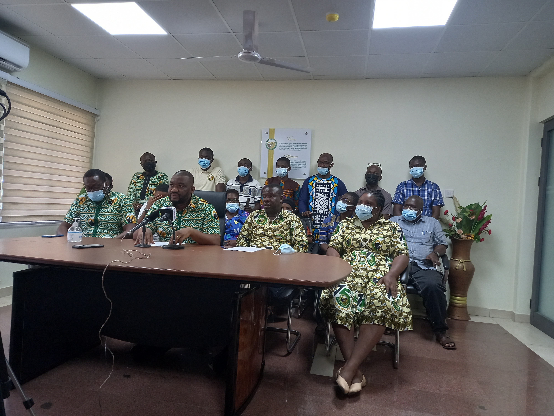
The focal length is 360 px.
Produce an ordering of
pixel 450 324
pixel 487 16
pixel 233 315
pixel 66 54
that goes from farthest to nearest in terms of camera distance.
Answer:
pixel 66 54 → pixel 450 324 → pixel 487 16 → pixel 233 315

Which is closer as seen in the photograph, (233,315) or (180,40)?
(233,315)

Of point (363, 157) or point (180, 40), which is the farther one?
point (363, 157)

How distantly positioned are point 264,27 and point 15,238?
8.67 ft

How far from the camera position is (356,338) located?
9.48ft

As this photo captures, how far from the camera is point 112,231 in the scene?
288 centimetres

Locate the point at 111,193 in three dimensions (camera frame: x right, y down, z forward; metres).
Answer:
(-1.35, -0.12, 2.90)

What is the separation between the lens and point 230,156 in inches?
188

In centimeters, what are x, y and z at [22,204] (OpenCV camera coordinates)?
(-284, -3, 397)

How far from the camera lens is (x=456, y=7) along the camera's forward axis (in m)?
2.82

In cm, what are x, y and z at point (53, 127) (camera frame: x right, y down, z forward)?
(-272, -98, 434)

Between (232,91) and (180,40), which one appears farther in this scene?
(232,91)

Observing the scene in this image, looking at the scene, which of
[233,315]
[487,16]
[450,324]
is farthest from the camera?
[450,324]

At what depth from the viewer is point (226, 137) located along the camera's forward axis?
189 inches

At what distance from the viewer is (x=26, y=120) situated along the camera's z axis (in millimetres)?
3953

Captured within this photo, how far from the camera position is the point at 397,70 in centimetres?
412

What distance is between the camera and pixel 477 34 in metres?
3.20

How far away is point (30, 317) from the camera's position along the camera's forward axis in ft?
6.46

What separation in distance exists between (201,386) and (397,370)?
1.27m

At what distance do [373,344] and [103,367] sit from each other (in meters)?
1.63

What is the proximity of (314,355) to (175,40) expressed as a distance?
128 inches

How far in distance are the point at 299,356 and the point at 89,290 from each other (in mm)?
1445

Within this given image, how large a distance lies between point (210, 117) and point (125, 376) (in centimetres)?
355
